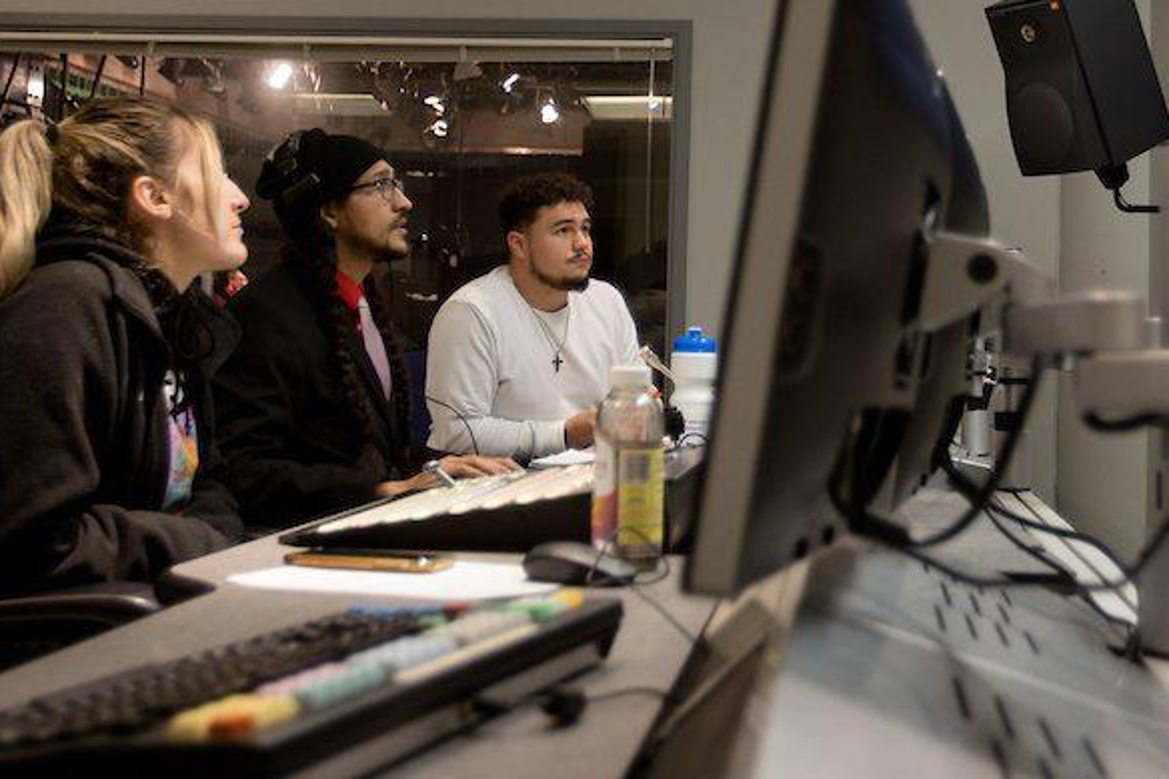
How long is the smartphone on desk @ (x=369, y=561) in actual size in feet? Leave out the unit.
0.5
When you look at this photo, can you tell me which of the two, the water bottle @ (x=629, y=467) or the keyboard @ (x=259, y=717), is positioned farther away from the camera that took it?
water bottle
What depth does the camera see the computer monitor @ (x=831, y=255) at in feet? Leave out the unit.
2.6
